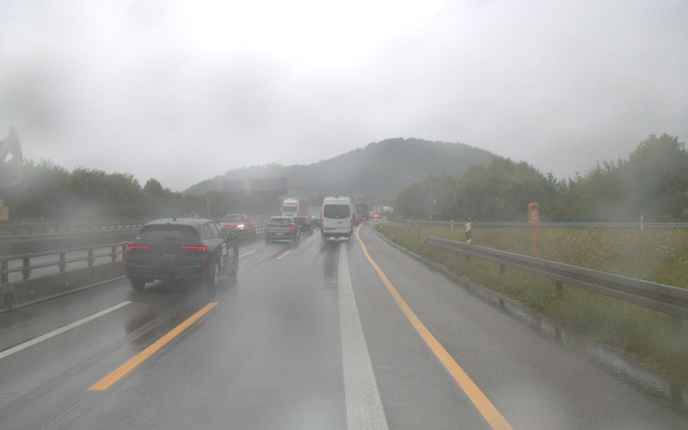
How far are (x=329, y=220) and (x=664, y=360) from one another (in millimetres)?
32296

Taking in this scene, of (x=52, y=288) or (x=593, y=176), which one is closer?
(x=52, y=288)

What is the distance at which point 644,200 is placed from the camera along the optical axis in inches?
2068

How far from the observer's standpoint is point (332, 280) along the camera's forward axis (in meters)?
39.2

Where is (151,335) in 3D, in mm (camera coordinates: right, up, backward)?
(-3656, -2168, -12634)

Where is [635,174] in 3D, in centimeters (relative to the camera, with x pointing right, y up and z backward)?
(2364, 312, -5393)

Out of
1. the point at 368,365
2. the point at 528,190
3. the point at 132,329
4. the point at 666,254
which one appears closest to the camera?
the point at 368,365

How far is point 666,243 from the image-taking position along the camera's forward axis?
22385mm

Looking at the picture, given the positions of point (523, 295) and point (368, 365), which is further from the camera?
point (523, 295)

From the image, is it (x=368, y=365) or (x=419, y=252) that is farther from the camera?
(x=419, y=252)

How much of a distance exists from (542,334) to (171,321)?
7.00 m

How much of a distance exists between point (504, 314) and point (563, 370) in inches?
147

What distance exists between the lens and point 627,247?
21.6 meters

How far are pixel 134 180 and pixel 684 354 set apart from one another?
9.52 meters

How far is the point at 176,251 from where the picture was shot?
1272cm

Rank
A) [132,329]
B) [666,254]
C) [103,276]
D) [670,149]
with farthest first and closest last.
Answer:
[670,149], [666,254], [103,276], [132,329]

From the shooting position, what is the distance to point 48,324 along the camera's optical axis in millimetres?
11756

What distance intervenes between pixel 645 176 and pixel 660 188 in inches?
76.0

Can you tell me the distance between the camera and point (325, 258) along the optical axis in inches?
1549

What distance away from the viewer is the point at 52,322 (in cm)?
1156

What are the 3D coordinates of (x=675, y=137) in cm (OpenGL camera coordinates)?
(2725, 604, -5458)

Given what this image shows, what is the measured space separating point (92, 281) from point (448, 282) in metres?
8.00

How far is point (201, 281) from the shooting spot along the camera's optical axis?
1275 centimetres
